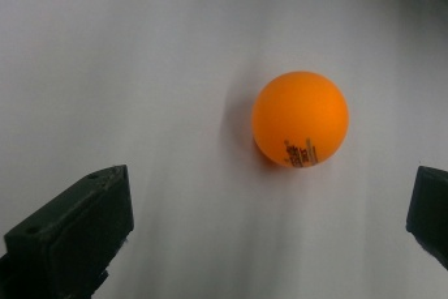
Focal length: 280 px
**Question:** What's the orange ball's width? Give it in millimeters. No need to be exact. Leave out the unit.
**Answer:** 37

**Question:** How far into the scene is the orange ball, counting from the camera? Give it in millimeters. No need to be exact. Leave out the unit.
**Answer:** 102

